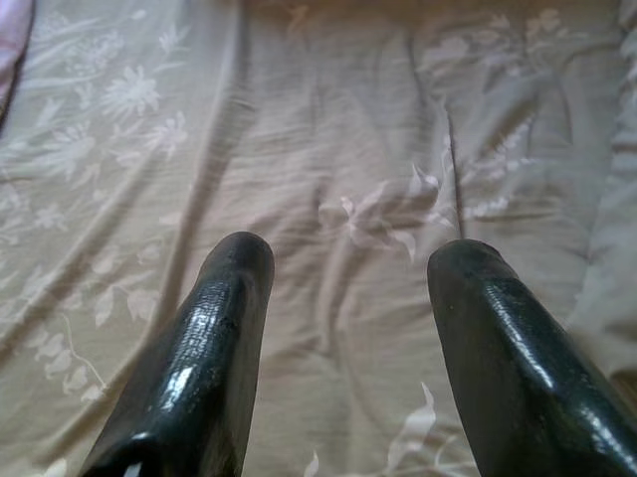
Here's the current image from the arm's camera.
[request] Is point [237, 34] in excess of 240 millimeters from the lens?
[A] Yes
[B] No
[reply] A
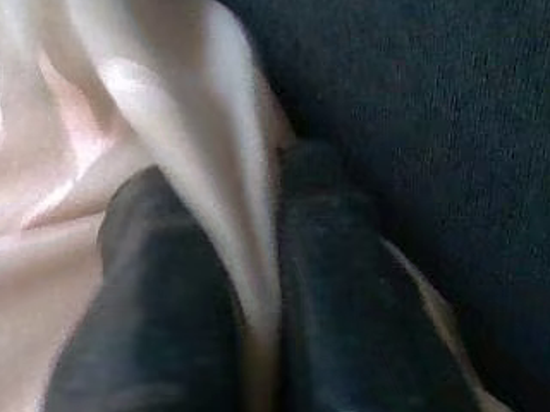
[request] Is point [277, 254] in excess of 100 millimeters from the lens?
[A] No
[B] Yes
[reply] A
